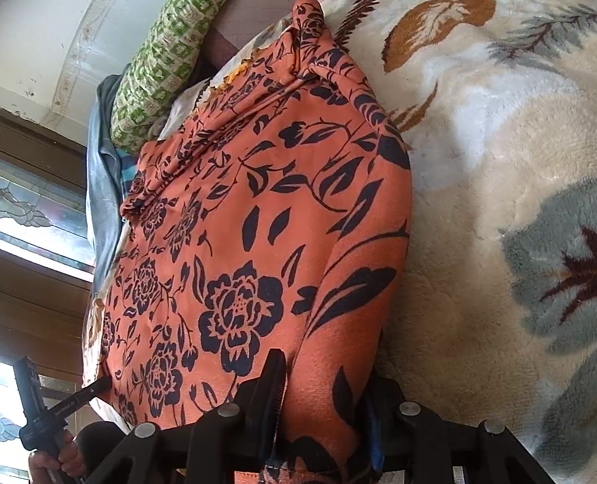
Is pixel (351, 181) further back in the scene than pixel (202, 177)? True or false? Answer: False
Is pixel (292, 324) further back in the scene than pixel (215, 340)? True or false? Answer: False
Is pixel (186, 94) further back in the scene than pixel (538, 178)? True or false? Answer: True
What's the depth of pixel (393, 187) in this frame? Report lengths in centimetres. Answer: 9.9 cm
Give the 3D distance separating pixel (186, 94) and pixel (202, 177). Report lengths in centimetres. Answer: 40.7 cm
